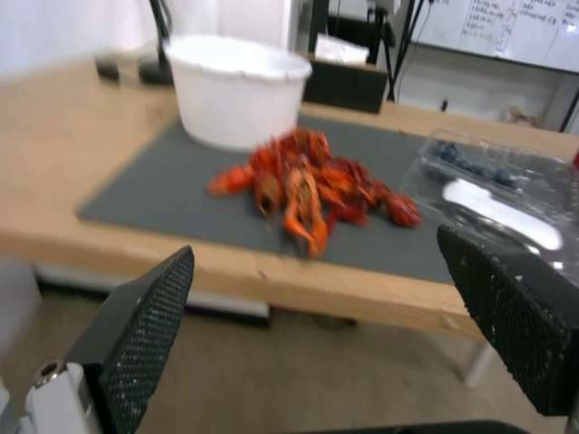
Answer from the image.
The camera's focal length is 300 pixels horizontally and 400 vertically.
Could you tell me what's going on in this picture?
An open two-fingered gripper faces a wooden table where a pile of red crayfish-like items sits on a dark grey mat, with a white tub behind it and a clear plastic container to the right.
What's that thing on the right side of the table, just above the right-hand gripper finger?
A clear plastic container
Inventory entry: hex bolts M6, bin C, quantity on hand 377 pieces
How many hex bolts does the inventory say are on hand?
The inventory lists 377 pieces on hand.
I need the actual distance from the white bowl at pixel (239, 88) to the takeout container at pixel (482, 169), not the on-screen one. [centimetres] Just the number.
36.5
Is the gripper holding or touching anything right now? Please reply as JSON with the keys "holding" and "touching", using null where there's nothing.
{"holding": null, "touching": null}
Could you figure out which of the white bowl at pixel (239, 88) and the spot at pixel (541, 120) is farther away?
spot at pixel (541, 120)
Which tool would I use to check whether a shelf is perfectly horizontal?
A spirit level
Need depth of the spot at pixel (420, 134) from the camera. [centimetres] Just the number.
63.6
